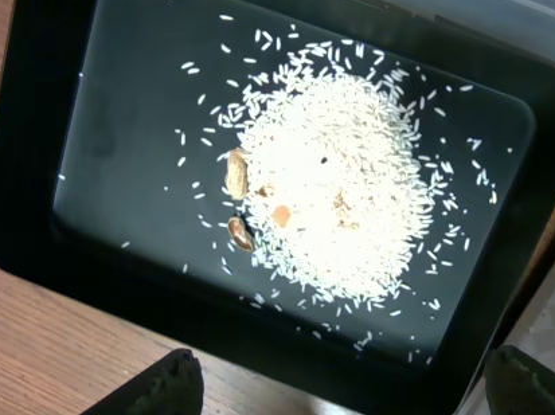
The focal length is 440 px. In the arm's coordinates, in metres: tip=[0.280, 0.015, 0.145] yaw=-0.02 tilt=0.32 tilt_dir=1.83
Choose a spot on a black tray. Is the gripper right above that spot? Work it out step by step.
Black tray: pixel (57, 223)
Going straight down, the gripper lands at: (361, 236)
Offset right in the image ≈ -0.188 m
Offset up in the image ≈ 0.001 m
Image right, in the arm's axes = (cos(yaw), sin(yaw)) = (cos(-0.02), sin(-0.02)) = (1.000, -0.020)
Image up, in the arm's axes = (-sin(yaw), cos(yaw)) = (0.020, 1.000)
Move = offset right * image right + offset up * image up = -0.188 * (1.000, -0.020) + 0.001 * (0.020, 1.000) = (-0.188, 0.005) m
Goal = tip + move = (0.280, 0.015) + (-0.188, 0.005) = (0.092, 0.020) m
Length of the move = sqrt((-0.188)^2 + 0.005^2) = 0.188 m
Lined up (within 0.02 m)? 0.188 >= 0.02, so no
